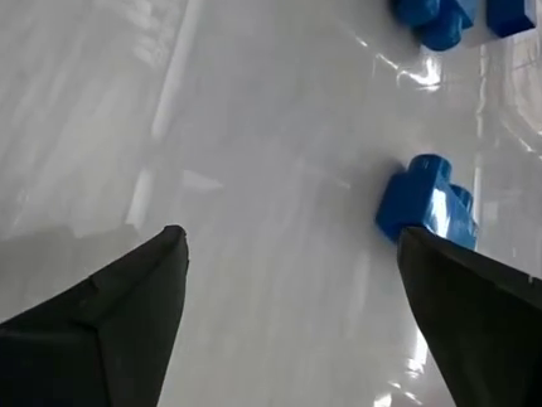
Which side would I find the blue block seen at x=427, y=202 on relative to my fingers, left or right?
Right.
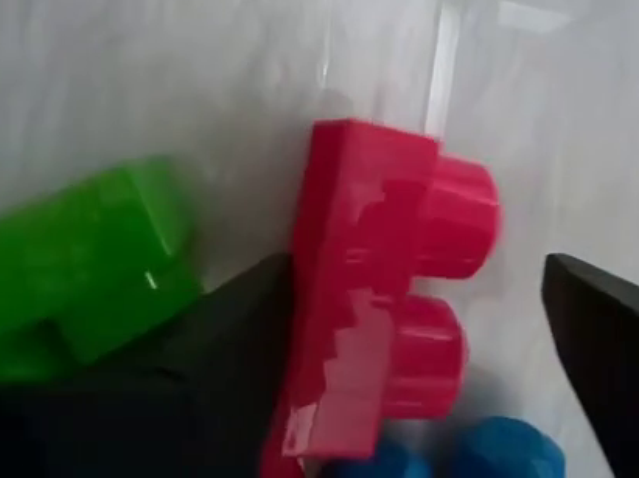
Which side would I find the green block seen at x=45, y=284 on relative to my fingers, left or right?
Left.
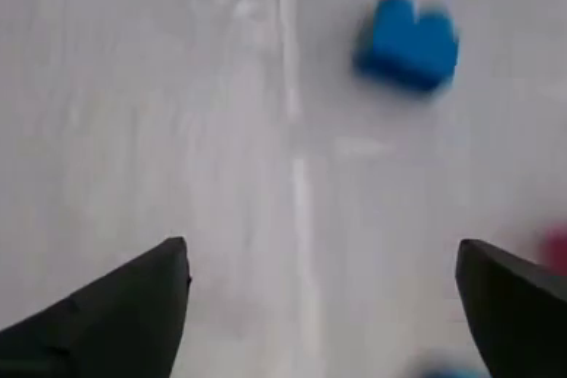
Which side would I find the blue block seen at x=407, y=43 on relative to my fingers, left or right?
Right.
